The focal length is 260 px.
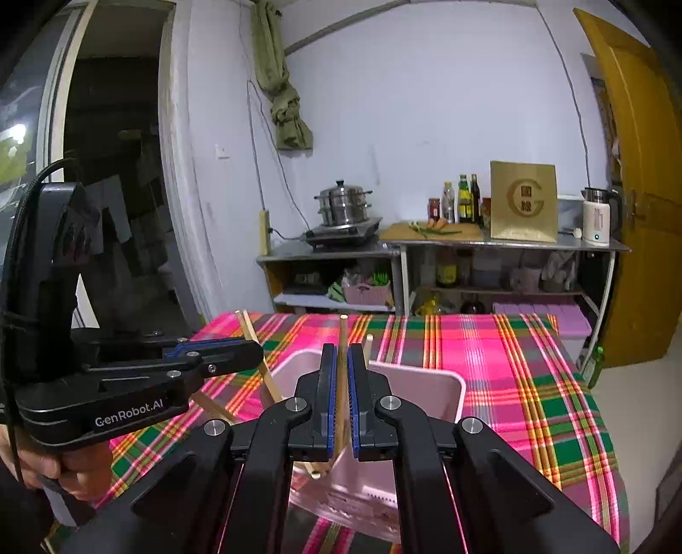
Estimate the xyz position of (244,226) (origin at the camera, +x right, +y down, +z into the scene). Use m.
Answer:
(-0.470, -0.293, 1.215)

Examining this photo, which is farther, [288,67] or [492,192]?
[288,67]

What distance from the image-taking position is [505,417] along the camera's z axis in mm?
243

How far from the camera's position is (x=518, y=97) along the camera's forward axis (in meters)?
0.862

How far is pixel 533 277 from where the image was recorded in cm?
108.8

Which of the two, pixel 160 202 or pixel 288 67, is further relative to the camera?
pixel 160 202

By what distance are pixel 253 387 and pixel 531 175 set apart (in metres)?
1.066

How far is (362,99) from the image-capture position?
1.220 meters

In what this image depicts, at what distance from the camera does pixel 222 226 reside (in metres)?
1.104

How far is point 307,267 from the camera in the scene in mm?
1397

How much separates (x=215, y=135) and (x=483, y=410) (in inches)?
53.30

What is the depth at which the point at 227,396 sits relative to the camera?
14.26 inches

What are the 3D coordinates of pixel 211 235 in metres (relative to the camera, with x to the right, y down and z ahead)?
(-0.569, -0.227, 1.059)

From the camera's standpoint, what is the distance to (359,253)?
3.552ft

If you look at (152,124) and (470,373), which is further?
(152,124)

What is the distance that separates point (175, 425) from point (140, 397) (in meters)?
0.333

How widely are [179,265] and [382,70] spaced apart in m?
1.820

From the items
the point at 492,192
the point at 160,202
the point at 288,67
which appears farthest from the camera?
the point at 160,202

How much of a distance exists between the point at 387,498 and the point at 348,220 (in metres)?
1.206

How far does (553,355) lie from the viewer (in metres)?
0.306

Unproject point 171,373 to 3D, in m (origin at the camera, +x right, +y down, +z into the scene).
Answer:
(-0.073, 0.038, 0.093)

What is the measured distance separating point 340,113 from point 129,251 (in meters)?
2.368

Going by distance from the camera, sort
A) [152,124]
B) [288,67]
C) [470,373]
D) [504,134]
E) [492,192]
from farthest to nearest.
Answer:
[152,124], [288,67], [504,134], [492,192], [470,373]
